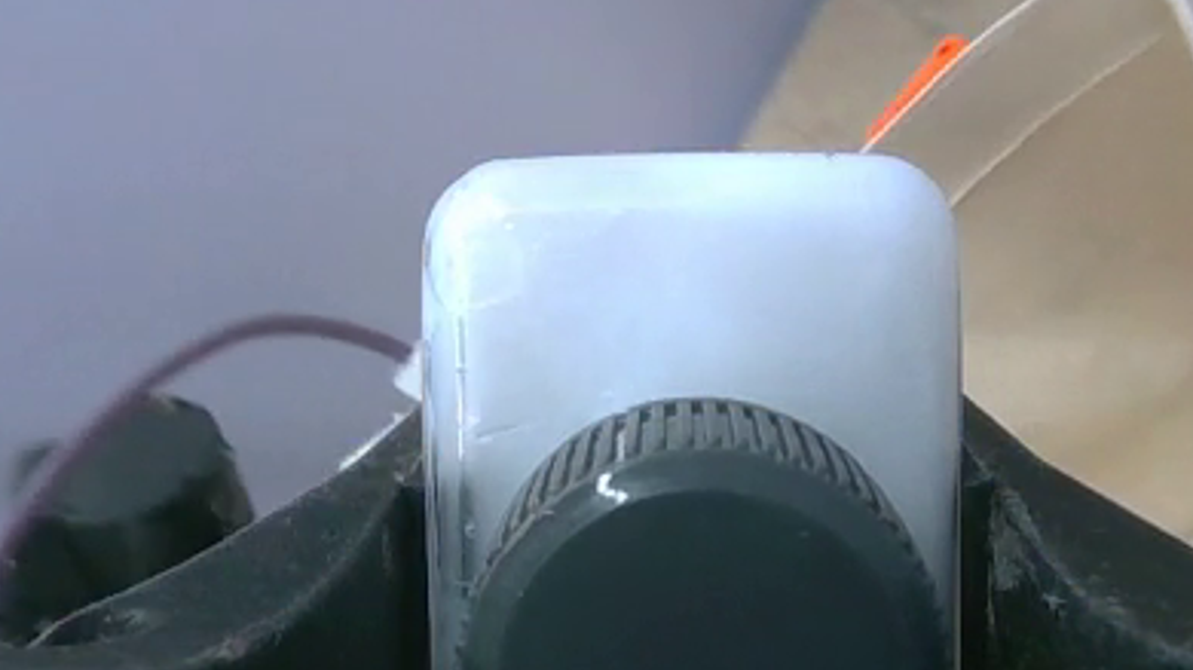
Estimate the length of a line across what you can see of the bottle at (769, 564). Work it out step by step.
Physical span ≈ 4.5 cm
Endpoints: (432, 564), (952, 564)
Span in pixels = 952 - 432 = 520 px
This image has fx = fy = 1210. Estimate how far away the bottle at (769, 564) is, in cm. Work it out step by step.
Distance from the camera = focal length · physical span / span in pixels = 1210 · 4.5 / 520 = 10.5 cm
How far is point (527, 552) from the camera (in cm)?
8.5
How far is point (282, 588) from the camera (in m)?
0.081
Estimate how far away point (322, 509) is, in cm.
9.8
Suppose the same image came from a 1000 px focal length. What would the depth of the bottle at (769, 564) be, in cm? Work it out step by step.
Distance from the camera = focal length · physical span / span in pixels = 1000 · 4.5 / 520 = 8.7 cm
